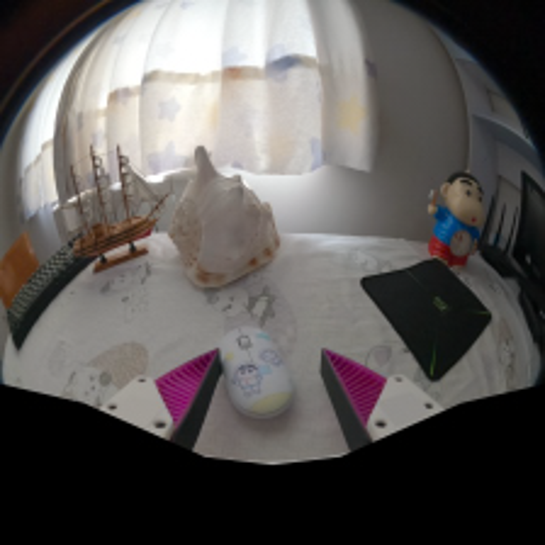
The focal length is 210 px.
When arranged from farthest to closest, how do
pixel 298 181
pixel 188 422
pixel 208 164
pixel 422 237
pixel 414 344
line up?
1. pixel 422 237
2. pixel 298 181
3. pixel 208 164
4. pixel 414 344
5. pixel 188 422

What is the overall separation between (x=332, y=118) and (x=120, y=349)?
0.697 meters

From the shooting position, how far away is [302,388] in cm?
18.4

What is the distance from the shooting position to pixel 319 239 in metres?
0.432

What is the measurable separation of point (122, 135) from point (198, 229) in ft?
1.798

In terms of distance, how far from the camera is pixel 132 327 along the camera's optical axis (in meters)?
0.228

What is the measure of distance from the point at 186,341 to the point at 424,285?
38.3cm

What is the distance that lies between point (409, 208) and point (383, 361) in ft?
2.056

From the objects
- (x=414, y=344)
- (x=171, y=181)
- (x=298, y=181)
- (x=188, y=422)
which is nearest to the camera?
(x=188, y=422)

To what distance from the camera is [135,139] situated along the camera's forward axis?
459mm

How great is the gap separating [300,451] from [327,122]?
2.250 ft

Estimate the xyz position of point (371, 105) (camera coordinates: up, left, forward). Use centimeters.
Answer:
(42.5, -25.2, 36.9)

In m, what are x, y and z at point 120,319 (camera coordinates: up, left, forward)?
(-0.068, 0.213, 0.235)

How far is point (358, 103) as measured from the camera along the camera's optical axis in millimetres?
385

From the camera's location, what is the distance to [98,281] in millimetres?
294

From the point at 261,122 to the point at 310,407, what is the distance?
1.841 ft

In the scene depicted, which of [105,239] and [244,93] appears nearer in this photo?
[105,239]

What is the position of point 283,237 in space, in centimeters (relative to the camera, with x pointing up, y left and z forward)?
(7.1, -2.2, 43.7)

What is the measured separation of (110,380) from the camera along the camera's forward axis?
159mm

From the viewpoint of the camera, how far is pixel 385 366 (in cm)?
19.8

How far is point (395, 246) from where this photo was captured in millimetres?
414

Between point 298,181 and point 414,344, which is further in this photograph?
point 298,181

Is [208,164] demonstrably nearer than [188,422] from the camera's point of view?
No
